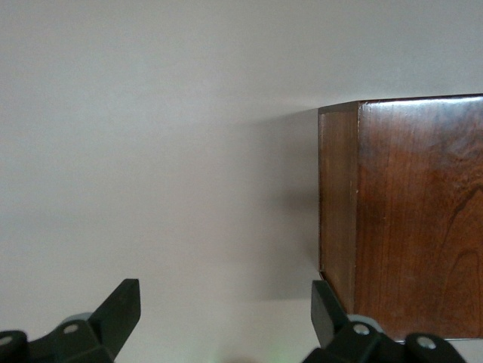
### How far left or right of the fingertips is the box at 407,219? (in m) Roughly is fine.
Right by 0.23 meters.

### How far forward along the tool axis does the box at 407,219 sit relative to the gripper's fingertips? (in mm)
222 millimeters.

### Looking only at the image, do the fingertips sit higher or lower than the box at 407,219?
Lower.

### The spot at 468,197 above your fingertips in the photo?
Yes.

